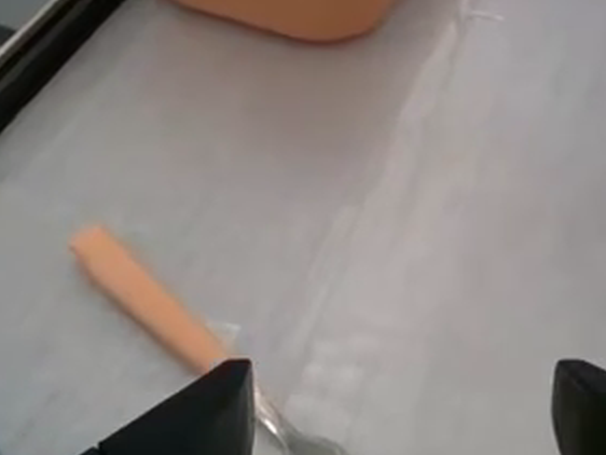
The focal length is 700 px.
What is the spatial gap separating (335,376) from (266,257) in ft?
0.238

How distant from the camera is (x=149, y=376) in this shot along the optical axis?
30.3cm

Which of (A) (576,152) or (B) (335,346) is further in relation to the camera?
(A) (576,152)

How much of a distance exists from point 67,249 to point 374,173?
160mm

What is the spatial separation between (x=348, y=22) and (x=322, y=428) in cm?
25.1

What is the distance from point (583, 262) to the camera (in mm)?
334

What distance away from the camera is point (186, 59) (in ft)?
1.444

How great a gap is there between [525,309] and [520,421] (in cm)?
5.7

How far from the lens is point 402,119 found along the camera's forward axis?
1.316 feet

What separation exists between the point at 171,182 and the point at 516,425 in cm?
21.2

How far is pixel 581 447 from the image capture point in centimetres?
9.2

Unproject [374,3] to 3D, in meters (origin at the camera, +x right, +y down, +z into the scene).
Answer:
(0.044, -0.134, 0.427)

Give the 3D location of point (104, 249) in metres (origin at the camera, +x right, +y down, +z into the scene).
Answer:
(-0.093, 0.011, 0.334)

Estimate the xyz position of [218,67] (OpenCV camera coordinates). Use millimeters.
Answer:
(-50, -96, 433)

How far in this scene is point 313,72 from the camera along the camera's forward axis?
0.430 m

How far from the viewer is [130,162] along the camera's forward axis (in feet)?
1.261

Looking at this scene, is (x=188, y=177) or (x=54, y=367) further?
(x=188, y=177)

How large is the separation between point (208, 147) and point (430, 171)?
12.2 cm

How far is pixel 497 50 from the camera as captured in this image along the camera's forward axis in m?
0.439

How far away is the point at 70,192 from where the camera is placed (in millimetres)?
373
